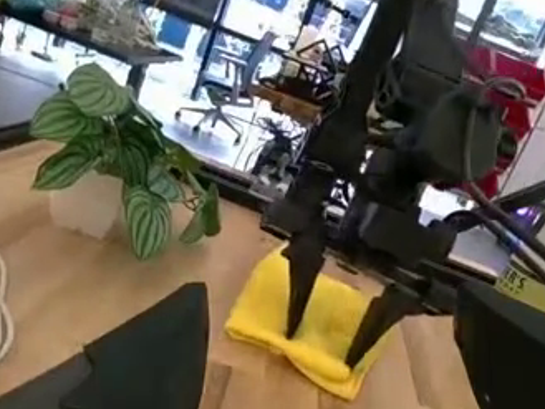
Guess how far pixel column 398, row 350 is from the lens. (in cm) approximately 45.2 centimeters
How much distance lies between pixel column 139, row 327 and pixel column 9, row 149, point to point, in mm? approximately 536 millimeters
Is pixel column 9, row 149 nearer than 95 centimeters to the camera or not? yes
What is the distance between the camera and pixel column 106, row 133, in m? approximately 0.450 meters
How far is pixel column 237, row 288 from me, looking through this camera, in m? approximately 0.455 meters
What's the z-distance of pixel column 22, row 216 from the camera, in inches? approximately 17.5 inches
